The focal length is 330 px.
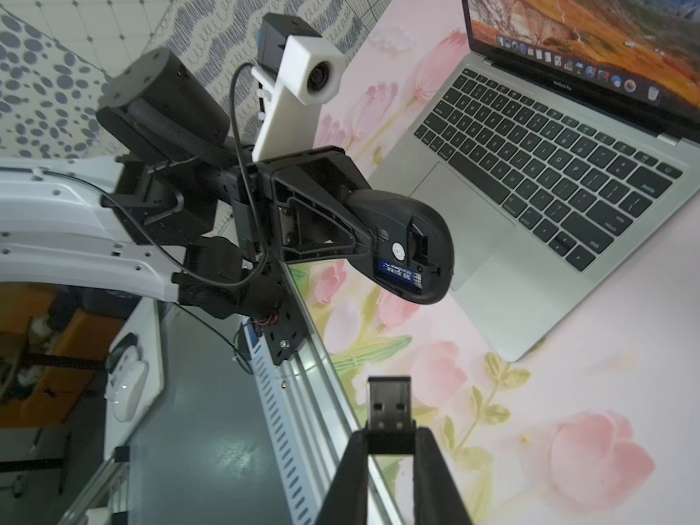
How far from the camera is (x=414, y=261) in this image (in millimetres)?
187

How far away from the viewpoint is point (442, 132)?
1.342 ft

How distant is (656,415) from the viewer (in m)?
0.204

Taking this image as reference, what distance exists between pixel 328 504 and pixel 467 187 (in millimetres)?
341

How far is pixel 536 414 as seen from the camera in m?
0.255

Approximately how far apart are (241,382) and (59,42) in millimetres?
538

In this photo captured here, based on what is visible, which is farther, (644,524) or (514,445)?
(514,445)

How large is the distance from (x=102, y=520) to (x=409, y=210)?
2.788 ft

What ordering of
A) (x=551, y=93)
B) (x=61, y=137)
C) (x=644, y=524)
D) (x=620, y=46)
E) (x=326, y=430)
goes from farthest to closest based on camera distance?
(x=61, y=137) > (x=326, y=430) > (x=551, y=93) > (x=620, y=46) > (x=644, y=524)

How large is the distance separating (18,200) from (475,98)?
463 millimetres

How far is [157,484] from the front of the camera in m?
0.625

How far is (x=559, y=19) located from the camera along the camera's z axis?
0.270 m

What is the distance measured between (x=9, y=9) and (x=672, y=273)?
81.3 cm

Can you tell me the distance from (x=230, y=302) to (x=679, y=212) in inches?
19.30

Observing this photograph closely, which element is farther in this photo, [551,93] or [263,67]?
[551,93]

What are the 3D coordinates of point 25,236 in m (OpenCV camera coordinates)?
(-0.332, -0.025, 0.385)

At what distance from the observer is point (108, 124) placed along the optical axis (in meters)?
0.260

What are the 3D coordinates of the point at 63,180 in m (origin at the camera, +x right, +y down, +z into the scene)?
(-0.255, -0.069, 0.330)

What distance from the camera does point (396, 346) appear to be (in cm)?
36.9

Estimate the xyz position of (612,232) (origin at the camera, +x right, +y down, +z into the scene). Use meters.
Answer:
(0.214, -0.022, 0.246)

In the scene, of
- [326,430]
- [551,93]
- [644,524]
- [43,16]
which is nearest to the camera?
[644,524]

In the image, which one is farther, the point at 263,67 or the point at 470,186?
the point at 470,186

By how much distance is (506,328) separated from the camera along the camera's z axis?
28.7 cm
